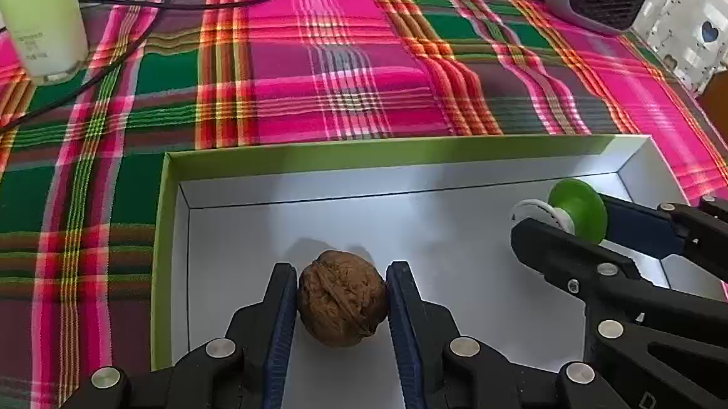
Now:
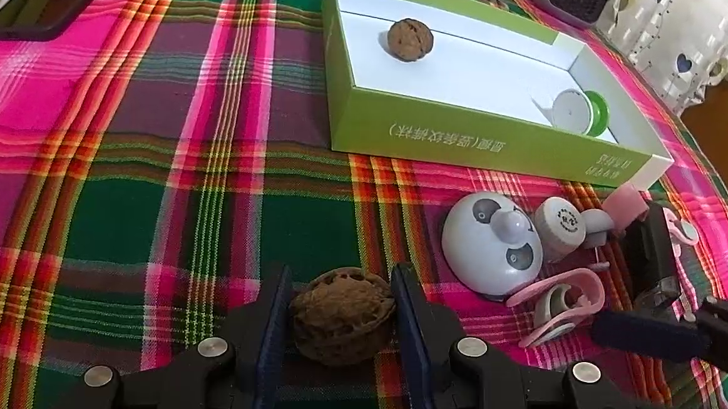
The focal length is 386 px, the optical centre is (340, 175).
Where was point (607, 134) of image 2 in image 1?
hidden
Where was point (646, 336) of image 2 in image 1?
moved
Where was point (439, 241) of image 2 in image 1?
out of view
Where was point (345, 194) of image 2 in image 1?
out of view
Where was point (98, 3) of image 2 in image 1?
out of view
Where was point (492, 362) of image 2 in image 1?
on the gripper
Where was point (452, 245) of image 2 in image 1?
out of view
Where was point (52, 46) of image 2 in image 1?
out of view
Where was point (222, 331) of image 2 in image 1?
on the gripper
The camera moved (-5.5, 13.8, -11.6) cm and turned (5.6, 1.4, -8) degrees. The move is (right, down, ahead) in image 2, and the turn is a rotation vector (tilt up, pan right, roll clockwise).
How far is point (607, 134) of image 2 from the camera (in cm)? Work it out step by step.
In image 1: hidden, so can't triangulate
Depth by eye ~ 25.3 cm
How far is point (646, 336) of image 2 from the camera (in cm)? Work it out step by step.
In image 1: it moved, so can't triangulate
Depth by eye ~ 11.4 cm
